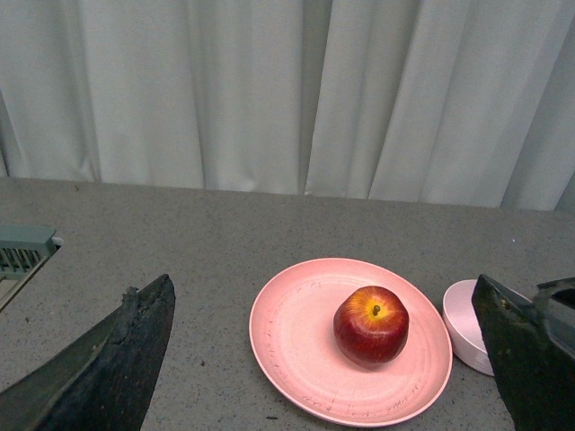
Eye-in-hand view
camera range to the point at 73,265: 515 mm
viewer distance to the point at 278,201: 683 mm
the point at 287,372 distance from viewpoint: 381 mm
farthest of the point at 490,131 and the point at 31,350: The point at 490,131
